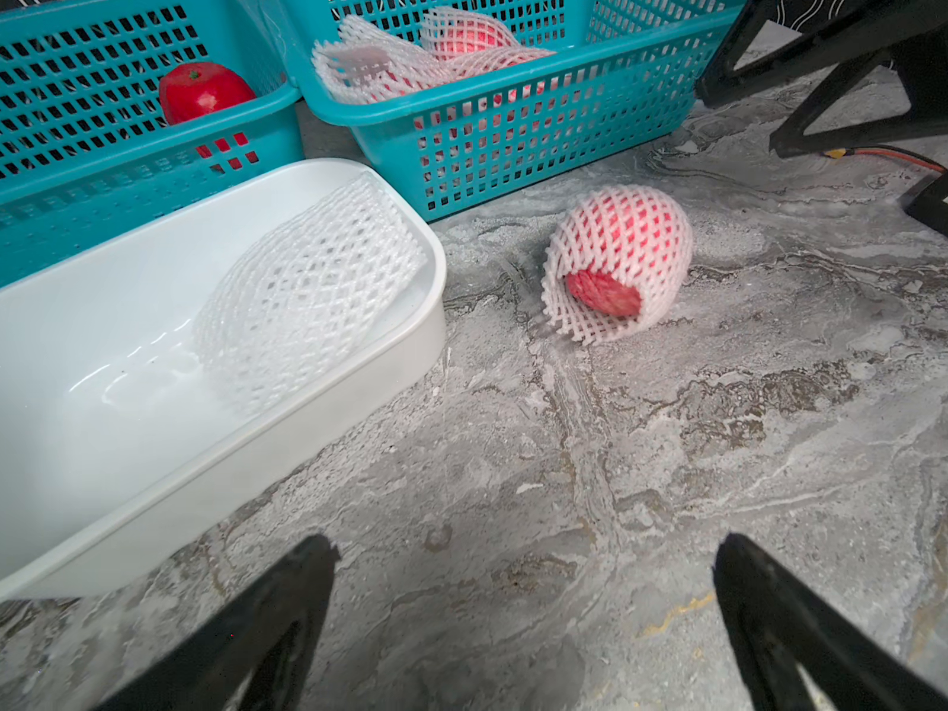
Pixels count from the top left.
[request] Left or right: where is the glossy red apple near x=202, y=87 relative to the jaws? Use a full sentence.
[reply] From the hand's current position, the glossy red apple near x=202, y=87 is to the left.
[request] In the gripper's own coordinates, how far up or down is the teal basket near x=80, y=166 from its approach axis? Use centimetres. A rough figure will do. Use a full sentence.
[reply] The up/down move of the end effector in its own frame that lines it up with the teal basket near x=80, y=166 is 7 cm up.
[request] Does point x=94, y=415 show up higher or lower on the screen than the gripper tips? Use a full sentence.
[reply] In the image, point x=94, y=415 appears higher than the gripper tips.
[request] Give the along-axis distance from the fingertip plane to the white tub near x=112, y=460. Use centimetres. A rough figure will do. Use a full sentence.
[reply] The gripper's remaining advance to be level with the white tub near x=112, y=460 is 11 cm.
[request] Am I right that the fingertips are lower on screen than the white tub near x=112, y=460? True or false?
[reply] True.
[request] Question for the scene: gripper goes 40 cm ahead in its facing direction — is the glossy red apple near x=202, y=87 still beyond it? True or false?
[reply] False.
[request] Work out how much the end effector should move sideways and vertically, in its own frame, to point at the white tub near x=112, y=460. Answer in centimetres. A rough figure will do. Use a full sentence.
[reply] Aligning the claw with the white tub near x=112, y=460 in the tool frame takes 23 cm to the left and 7 cm down.
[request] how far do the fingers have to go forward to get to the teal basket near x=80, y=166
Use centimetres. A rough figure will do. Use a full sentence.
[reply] The remaining forward travel before the fingers are even with the teal basket near x=80, y=166 is 15 cm.
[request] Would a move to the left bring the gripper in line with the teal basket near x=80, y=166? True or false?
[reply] True.
